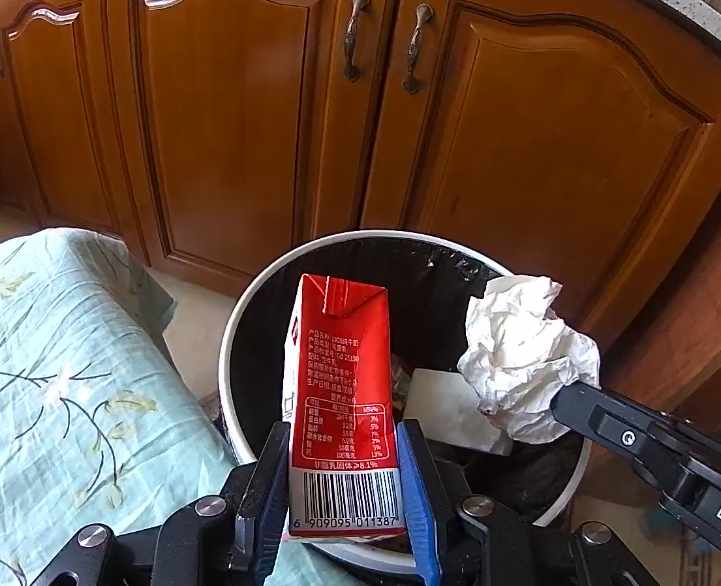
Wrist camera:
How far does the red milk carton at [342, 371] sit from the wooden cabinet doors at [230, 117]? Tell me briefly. Somewhere around 52.1 cm.
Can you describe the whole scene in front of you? My gripper is holding a red and white carton with a barcode above a round, white-rimmed bin lined with a black bag, and a second gripper on the right holds a crumpled white tissue. Brown wooden cabinets with metal handles stand behind the bin. A pale blue-green cloth with a floral and branch pattern is on the left.
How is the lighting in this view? Fairly bright, with the bin's inside dark
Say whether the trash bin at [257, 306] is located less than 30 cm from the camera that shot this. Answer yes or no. Yes
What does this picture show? A gripper holds a red and white carton over a round bin with a black liner, while another gripper beside it holds a crumpled white tissue.
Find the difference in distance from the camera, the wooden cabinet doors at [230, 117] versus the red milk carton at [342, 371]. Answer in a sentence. It's 40.1 cm deeper.
